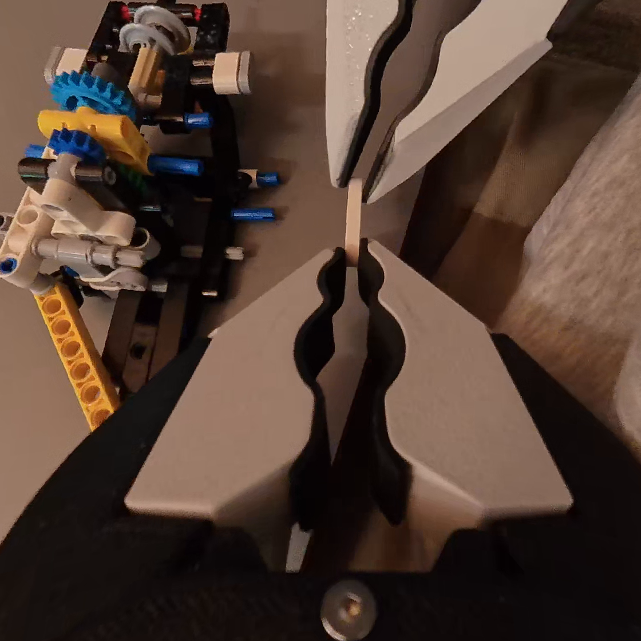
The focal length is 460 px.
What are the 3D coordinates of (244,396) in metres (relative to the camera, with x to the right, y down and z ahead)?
(-0.013, 0.013, 0.084)

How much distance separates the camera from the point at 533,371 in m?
0.09

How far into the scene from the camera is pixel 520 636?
1.91 inches

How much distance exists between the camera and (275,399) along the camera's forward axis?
8.3 cm

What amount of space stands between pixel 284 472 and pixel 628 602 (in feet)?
0.15

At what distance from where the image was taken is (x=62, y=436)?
16.7 centimetres

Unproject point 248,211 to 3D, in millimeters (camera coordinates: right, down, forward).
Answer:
(-26, -41, 174)

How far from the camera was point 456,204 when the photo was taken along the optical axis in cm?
17.7

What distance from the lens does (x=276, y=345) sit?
0.311 feet

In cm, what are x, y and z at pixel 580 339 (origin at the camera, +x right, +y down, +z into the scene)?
(6.8, 0.5, 11.5)

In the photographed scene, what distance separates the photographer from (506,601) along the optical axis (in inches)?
2.02

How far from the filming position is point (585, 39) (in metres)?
0.19

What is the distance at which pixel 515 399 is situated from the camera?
0.263 ft
